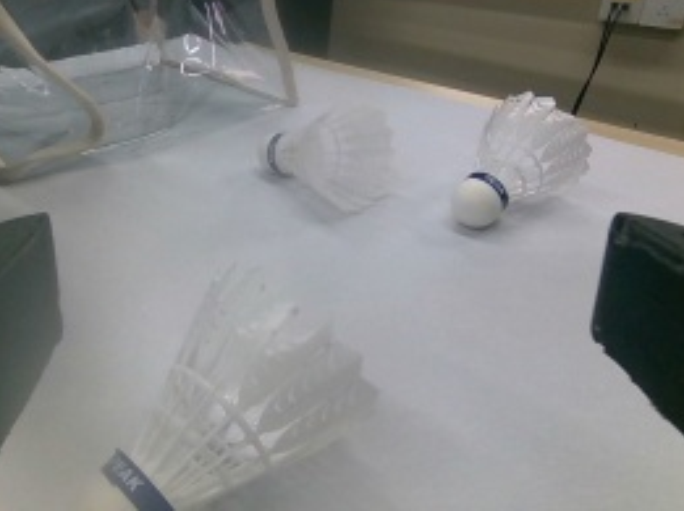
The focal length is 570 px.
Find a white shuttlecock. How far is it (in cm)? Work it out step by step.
Position in the image: (535, 150)
Opposite edges: (492, 116), (531, 197)
Size in the image = sqrt((531 - 492)^2 + (197 - 116)^2) = 90 px
Real size: about 5.0 cm
Depth = focal length * real size / size in the image = 570 * 5.0 / 90 = 31.7 cm
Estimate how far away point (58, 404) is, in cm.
19.1
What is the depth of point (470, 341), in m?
0.221
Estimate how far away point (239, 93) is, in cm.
50.8
